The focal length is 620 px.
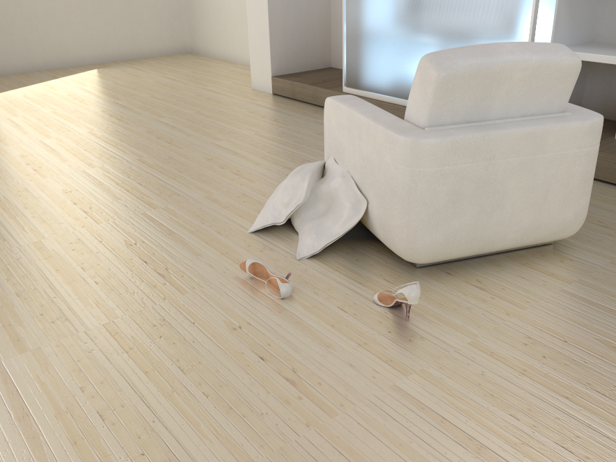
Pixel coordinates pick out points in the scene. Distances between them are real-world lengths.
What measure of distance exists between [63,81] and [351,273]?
5231 millimetres

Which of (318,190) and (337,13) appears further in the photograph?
(337,13)

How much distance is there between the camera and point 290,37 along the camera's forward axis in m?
5.67

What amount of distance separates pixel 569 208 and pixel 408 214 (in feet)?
2.33

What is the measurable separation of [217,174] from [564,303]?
7.07 ft

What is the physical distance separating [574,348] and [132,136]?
350 cm

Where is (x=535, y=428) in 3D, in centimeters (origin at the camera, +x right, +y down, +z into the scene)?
(62, 54, 166)

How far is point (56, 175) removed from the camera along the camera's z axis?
374cm

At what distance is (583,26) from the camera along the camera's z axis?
150 inches

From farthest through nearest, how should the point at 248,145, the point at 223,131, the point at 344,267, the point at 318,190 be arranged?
the point at 223,131
the point at 248,145
the point at 318,190
the point at 344,267

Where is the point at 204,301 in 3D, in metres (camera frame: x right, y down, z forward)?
(-0.39, 0.27, 2.33)

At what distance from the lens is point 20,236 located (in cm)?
294

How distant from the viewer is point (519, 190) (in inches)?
94.1

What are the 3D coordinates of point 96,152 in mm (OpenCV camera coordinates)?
(-1421, -530, 4178)

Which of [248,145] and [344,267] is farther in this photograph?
[248,145]

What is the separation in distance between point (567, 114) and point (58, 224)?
7.81 ft

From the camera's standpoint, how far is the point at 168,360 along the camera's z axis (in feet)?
6.55

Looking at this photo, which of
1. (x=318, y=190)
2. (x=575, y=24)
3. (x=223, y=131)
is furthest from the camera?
(x=223, y=131)

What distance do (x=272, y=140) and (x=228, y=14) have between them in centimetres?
363

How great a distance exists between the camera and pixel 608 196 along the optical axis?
3.20 metres

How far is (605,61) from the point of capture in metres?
3.45

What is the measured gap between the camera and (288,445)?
1.63 metres

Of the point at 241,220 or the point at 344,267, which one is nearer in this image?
the point at 344,267
